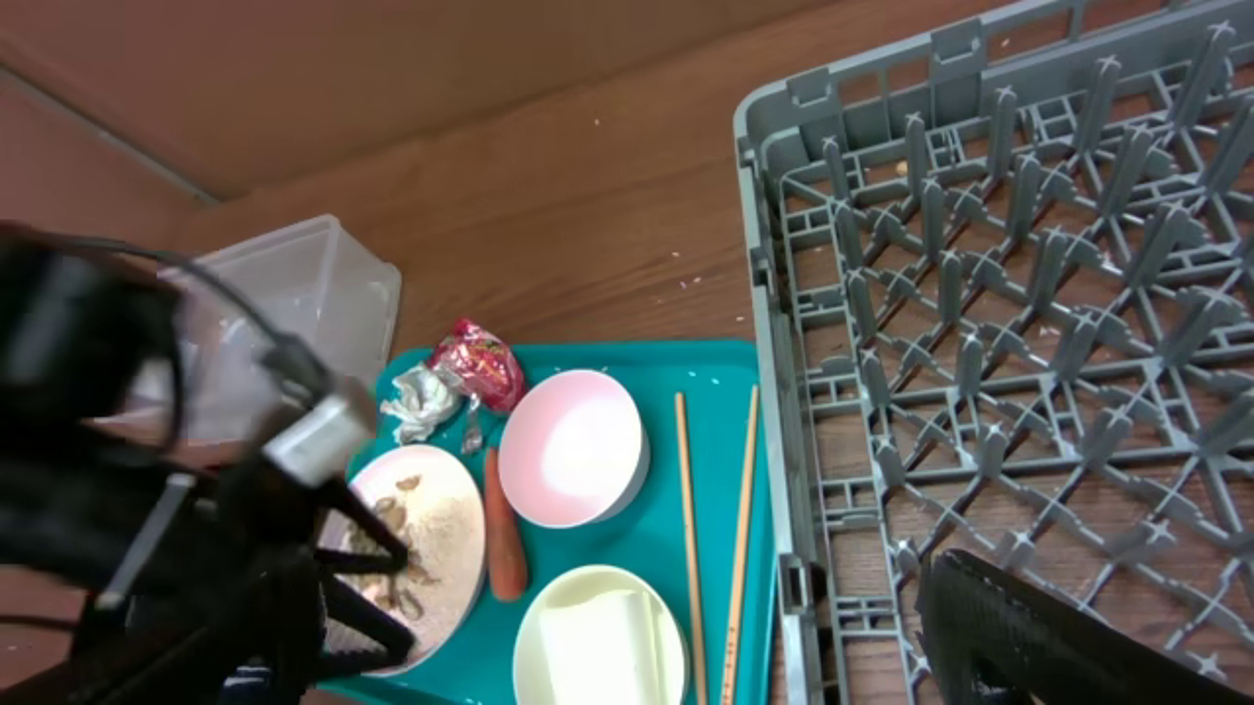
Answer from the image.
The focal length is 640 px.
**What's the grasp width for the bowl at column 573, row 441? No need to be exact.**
4 in

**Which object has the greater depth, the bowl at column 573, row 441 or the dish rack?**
The bowl

